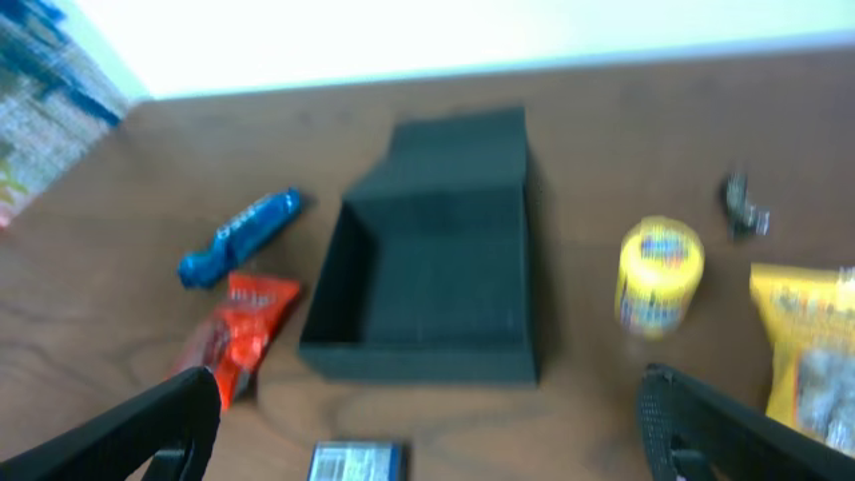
1. State the position of the red packet relative to the fingertips of the gripper as x, y, z values in cm, with the camera axes being x right, y down, z forward.
-20.2, 7.2, 35.7
